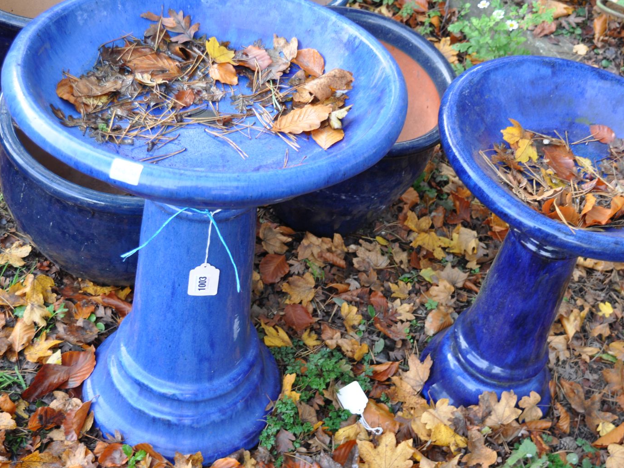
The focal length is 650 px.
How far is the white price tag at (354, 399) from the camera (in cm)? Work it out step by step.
Edges: (345, 385), (361, 414)
Physical size: about 11.8 cm
Size in pixels = sqrt((361 - 345)^2 + (414 - 385)^2) = 33 px
Distance from the camera = focal length * physical size / size in pixels = 650 * 11.8 / 33 = 232.4 cm
